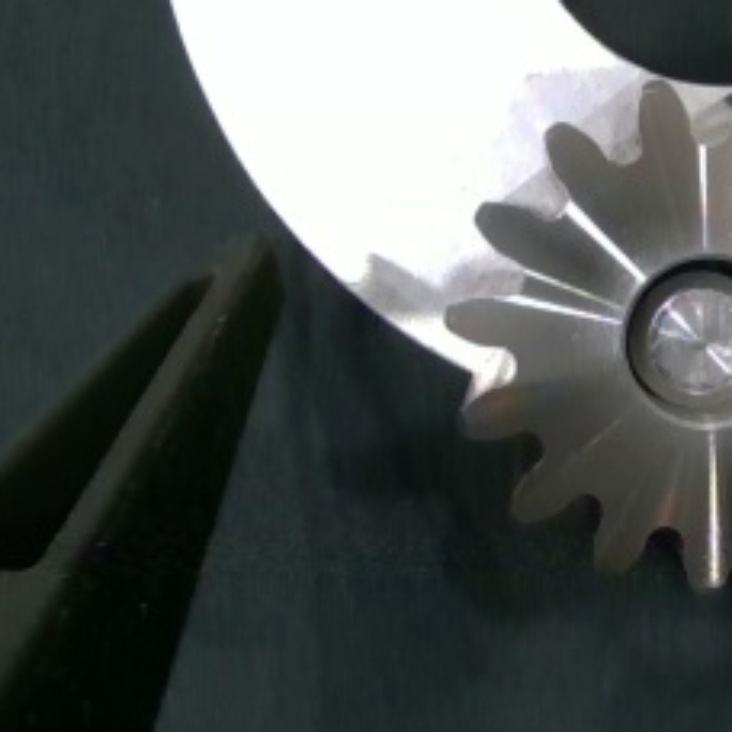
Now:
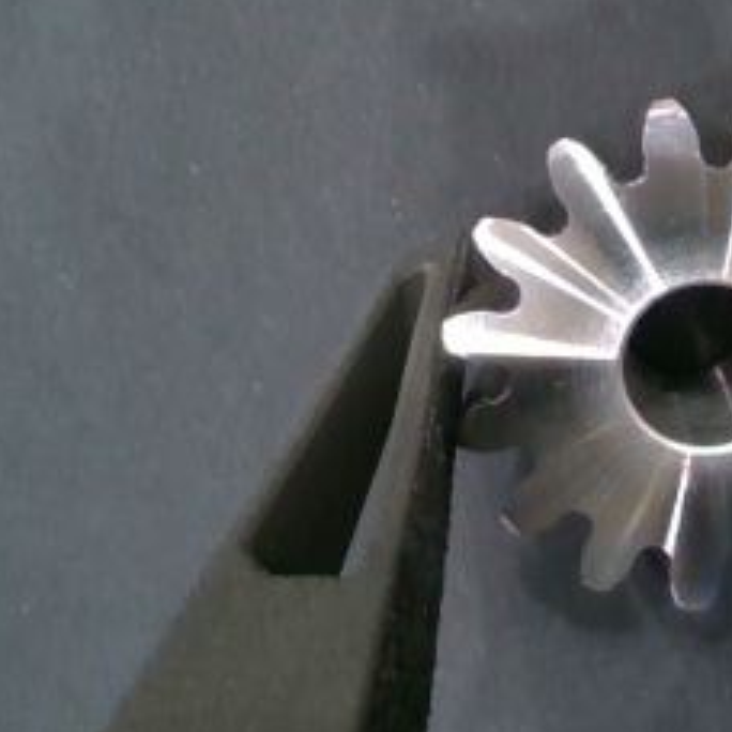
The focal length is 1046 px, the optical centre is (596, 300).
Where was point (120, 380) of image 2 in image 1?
out of view
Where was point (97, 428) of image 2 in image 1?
out of view
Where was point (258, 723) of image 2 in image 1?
on the gripper
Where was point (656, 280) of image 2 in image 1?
moved
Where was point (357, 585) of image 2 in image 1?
on the gripper
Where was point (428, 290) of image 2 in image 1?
on the gripper
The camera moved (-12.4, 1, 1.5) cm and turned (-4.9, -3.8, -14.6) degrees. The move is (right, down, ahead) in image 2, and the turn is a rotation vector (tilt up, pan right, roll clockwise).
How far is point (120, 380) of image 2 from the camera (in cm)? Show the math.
Same point in image 1: out of view, so can't triangulate
Estimated depth ≈ 14.0 cm
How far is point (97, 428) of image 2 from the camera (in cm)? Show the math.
Same point in image 1: out of view, so can't triangulate
Estimated depth ≈ 14.2 cm
